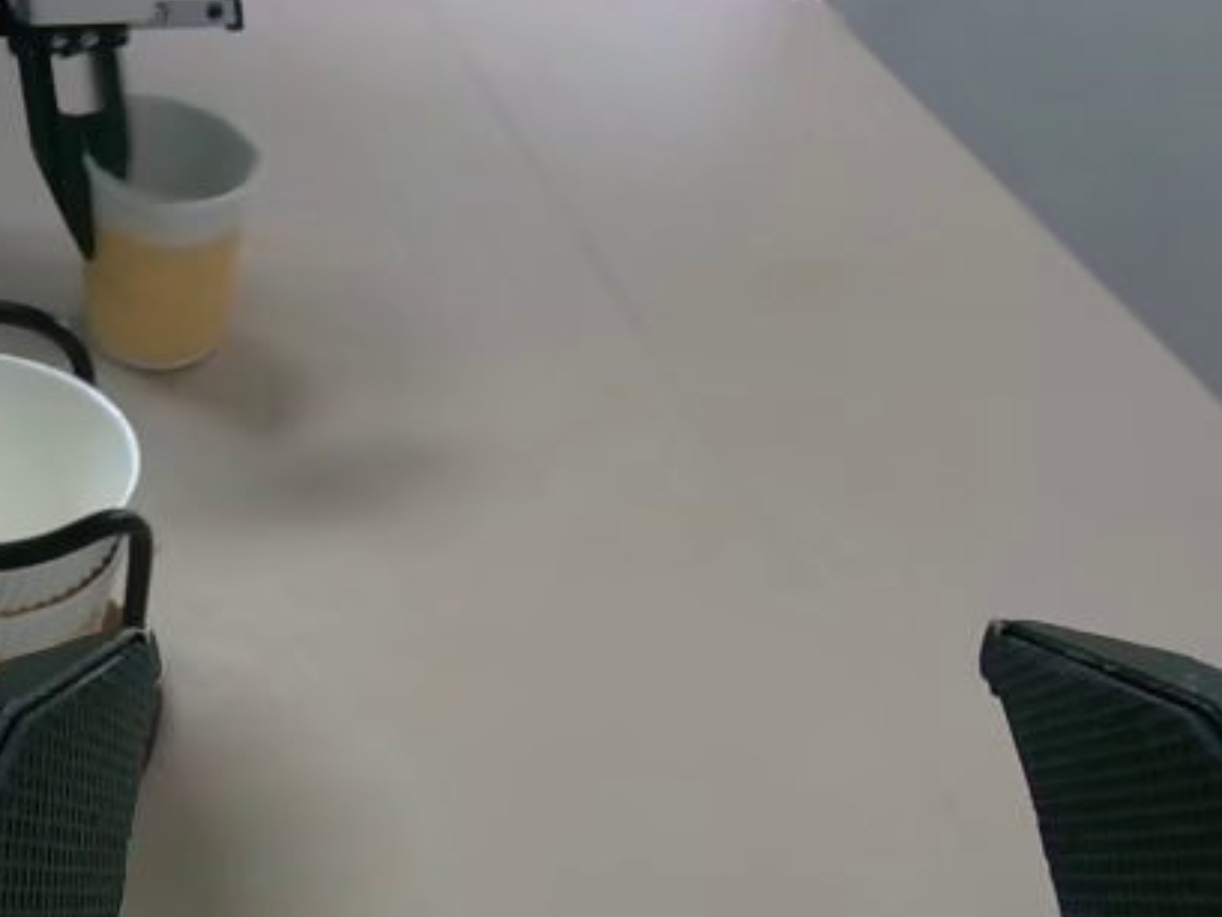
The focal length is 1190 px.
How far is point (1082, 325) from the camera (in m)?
0.76
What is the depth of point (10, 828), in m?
0.07
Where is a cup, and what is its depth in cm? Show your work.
Location: (166, 262)
Edges: (138, 367), (185, 104)
Size in the image = sqrt((185 - 138)**2 + (367 - 104)**2) = 267 px
Real size ~ 10.1 cm
Depth = focal length * real size / size in the image = 1190 * 10.1 / 267 = 45.0 cm
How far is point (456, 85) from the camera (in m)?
0.71
